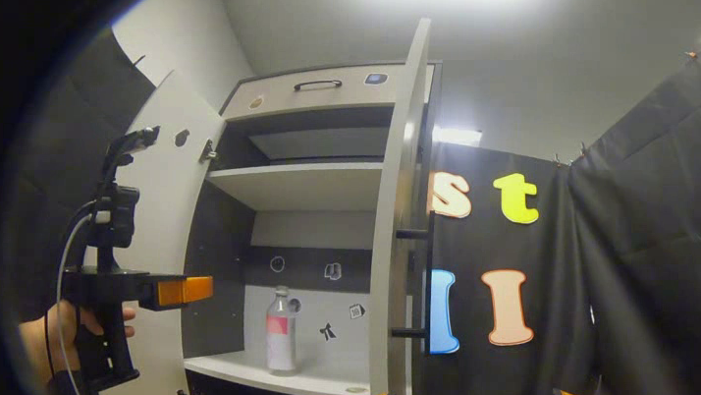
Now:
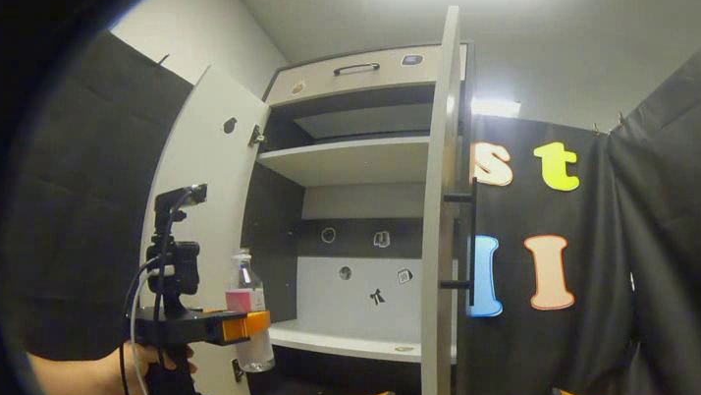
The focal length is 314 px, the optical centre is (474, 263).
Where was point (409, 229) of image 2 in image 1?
[362, 261]
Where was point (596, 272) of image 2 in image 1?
[555, 307]
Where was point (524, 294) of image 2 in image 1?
[482, 329]
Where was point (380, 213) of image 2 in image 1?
[332, 243]
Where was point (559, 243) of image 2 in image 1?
[517, 277]
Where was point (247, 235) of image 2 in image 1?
[192, 258]
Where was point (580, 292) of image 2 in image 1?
[539, 327]
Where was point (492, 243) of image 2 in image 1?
[448, 277]
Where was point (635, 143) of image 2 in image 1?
[597, 175]
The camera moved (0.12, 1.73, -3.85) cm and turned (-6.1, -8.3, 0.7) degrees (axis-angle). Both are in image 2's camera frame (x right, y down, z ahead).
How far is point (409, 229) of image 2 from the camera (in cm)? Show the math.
Match in image 1: (362, 261)
Lens distortion: small
Without the rotation = (362, 261) rotated by (6.1, 8.3, -0.7) degrees = (410, 229)
Parallax in x = 410 - 409 = 1 px, too small to triangulate
Depth by eye ≈ 79.5 cm
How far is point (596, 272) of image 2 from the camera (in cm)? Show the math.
Match in image 1: (555, 307)
Lens distortion: too large to triangulate
Depth by eye ≈ 110.4 cm
